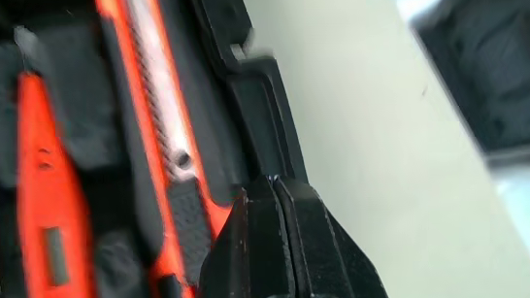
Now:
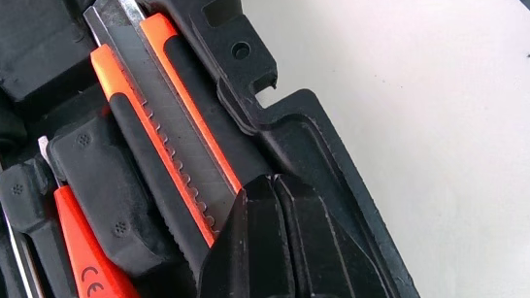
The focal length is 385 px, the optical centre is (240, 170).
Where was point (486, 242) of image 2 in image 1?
[369, 219]
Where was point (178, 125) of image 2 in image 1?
[157, 56]
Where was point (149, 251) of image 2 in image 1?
[103, 150]
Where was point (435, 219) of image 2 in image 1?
[336, 194]
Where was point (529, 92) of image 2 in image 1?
[420, 121]
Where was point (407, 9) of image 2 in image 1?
[352, 37]
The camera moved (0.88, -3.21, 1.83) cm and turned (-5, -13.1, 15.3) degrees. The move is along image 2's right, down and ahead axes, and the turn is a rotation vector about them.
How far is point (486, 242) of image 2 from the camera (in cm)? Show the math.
Same point in image 1: (369, 219)
Lens distortion: small
Without the rotation = (369, 219) rotated by (5, 13.1, -15.3) degrees = (480, 137)
Shift in y = 137 - 242 = -105 px
Pixels from centre = 137 - 170 = -33 px
Depth = (focal length * move down - pixels from centre * move ahead) / shift = (385 * (-3.21) - (-33) * 1.83) / (-105) = (-1235.85 - (-60.39)) / (-105) = -1175.46 / (-105) = 11.2 cm
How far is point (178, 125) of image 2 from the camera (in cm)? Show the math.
Same point in image 1: (157, 56)
Lens distortion: small
Without the rotation = (157, 56) rotated by (5, 13.1, -15.3) degrees = (213, 37)
Shift in y = 37 - 125 = -88 px
Pixels from centre = 37 - 170 = -133 px
Depth = (focal length * move down - pixels from centre * move ahead) / shift = (385 * (-3.21) - (-133) * 1.83) / (-88) = (-1235.85 - (-243.39)) / (-88) = -992.46 / (-88) = 11.3 cm
